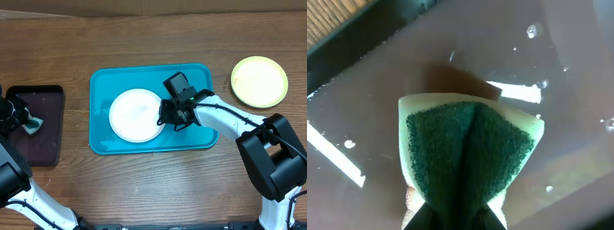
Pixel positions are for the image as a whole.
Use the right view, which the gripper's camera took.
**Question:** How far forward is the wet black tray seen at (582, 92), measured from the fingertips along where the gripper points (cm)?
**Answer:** 4.5 cm in the pointing direction.

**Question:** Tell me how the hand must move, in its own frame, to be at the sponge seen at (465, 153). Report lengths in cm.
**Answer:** 0.5 cm right, 2.7 cm up and 0.1 cm forward in the gripper frame.

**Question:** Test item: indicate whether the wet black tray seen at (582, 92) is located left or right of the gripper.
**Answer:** I'd say right.

